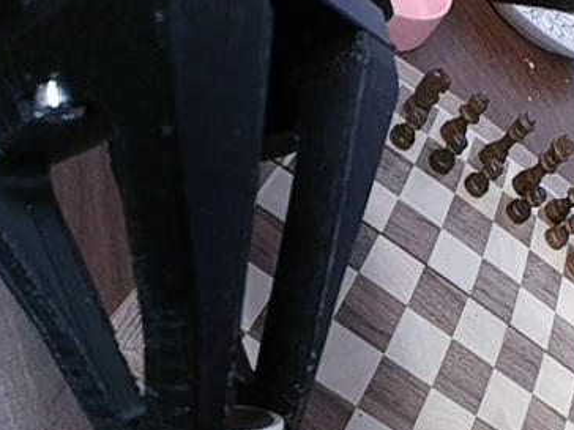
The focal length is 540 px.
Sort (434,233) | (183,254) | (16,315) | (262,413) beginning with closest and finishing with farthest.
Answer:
(183,254), (262,413), (16,315), (434,233)

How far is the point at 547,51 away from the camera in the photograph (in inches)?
19.69

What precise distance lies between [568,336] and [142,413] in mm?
291

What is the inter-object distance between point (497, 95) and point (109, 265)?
0.34 metres

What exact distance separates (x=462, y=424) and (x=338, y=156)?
0.21 metres

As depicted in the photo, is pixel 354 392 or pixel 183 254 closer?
pixel 183 254

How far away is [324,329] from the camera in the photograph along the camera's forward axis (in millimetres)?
93

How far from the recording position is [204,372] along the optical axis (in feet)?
0.22

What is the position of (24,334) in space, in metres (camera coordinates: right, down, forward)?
(-0.120, 0.056, 0.222)

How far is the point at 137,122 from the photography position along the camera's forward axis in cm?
5.7

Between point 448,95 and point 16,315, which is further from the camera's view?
point 448,95

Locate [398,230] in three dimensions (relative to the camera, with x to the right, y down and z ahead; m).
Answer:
(0.060, 0.009, 0.286)

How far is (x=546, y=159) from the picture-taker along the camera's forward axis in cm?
31.1

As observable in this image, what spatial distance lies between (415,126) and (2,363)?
25.2 cm

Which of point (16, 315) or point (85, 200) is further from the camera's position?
point (85, 200)

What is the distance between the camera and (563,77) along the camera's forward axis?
48.4 centimetres

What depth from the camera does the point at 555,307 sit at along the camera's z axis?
299 millimetres

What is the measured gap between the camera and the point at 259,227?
26.1cm

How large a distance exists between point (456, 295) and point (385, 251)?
0.05 m

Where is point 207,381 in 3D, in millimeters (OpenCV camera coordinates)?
(-10, 23, 69)

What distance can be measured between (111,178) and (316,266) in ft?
0.69

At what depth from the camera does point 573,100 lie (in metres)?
0.47

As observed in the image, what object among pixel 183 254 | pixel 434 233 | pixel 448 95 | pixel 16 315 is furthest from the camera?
pixel 448 95
